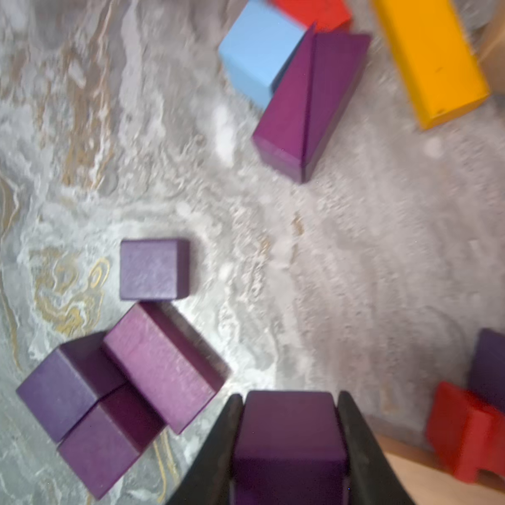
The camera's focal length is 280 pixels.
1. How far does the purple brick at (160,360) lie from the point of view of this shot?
14.2 centimetres
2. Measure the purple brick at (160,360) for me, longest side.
5.9 centimetres
